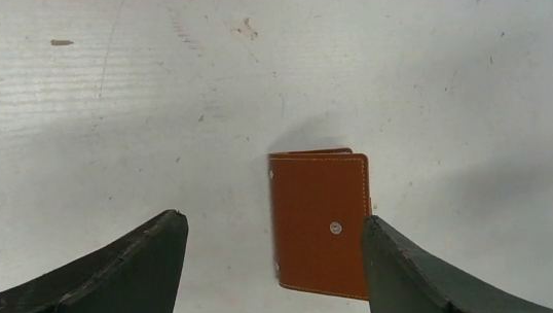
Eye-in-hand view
distance between the surface at [282, 67] and the surface at [19, 165] (inches): 7.6
distance from camera to the surface at [282, 67] (inches): 13.6
Distance (the surface at [361, 122], the surface at [481, 206]) (inches): 6.8
